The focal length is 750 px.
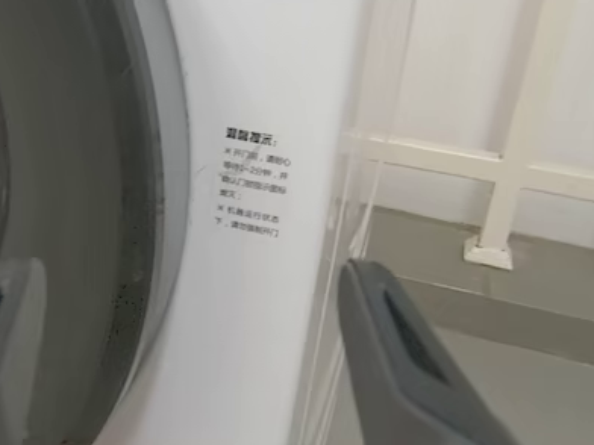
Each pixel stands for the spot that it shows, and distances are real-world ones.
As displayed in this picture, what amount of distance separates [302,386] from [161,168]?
137mm

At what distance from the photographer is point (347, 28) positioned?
29.8 cm

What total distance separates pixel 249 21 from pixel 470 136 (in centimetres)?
107.6

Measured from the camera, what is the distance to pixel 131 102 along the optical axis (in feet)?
0.923

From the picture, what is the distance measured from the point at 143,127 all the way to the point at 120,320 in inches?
3.48

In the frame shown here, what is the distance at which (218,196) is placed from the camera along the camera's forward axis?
33.1cm

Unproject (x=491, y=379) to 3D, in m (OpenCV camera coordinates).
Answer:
(0.269, 0.223, 1.114)

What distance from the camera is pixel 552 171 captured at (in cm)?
123.3

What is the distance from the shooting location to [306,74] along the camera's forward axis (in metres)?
0.306

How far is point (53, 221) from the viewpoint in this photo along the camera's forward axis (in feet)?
1.034

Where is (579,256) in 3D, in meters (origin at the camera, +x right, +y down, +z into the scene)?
(0.483, 0.060, 1.398)

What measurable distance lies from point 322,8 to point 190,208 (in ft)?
0.344

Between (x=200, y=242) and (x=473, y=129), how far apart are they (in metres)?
1.054

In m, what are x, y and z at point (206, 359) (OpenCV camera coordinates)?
(-0.045, 0.068, 0.364)

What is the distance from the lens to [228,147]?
323 mm

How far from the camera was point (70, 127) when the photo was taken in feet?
0.967

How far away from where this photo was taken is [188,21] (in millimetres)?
307
